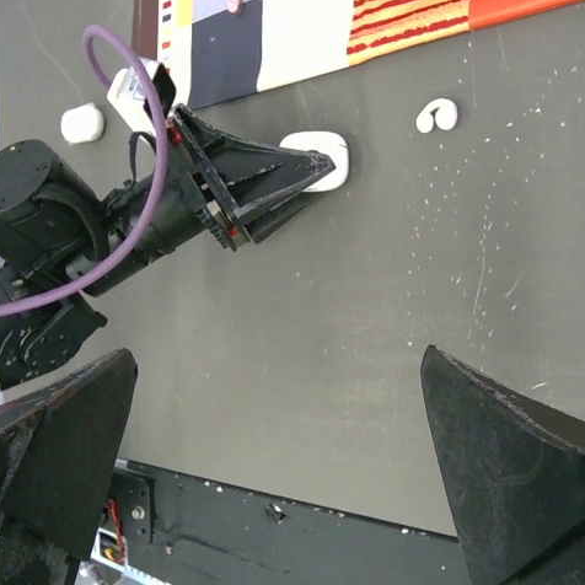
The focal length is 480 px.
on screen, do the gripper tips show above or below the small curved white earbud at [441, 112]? Below.
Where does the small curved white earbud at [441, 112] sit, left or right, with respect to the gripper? Right.
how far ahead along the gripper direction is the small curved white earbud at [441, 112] 22.2 cm.
